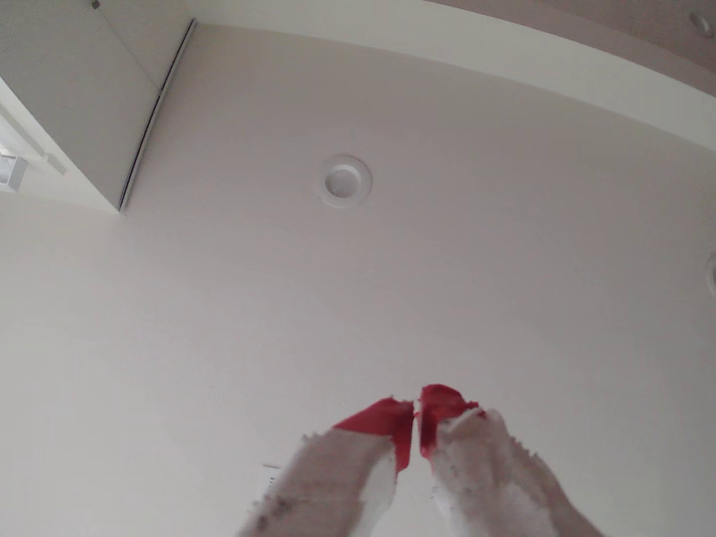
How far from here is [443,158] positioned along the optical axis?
5.555 ft

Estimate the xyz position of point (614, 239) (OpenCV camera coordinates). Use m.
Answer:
(0.748, -0.089, 1.662)

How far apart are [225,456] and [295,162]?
821 millimetres

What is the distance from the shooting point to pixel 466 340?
5.213ft

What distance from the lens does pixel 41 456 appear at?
1.50 m

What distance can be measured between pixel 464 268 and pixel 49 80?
115.5cm

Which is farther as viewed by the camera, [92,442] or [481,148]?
[481,148]

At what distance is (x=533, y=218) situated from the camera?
5.460 feet

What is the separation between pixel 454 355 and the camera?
1.58m

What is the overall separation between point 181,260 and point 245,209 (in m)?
0.23

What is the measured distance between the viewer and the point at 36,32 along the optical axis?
0.95 meters

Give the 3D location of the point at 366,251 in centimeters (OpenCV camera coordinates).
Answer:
(2.2, -4.5, 163.2)

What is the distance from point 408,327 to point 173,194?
749 mm

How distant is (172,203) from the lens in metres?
1.65

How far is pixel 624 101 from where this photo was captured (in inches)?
66.97

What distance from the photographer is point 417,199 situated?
1666mm

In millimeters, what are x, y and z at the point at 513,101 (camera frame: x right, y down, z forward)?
(468, -507, 1745)

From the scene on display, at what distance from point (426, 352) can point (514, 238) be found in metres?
0.40

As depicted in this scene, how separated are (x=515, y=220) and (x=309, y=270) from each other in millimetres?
583

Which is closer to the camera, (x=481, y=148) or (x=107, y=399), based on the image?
(x=107, y=399)

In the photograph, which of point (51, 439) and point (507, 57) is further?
point (507, 57)
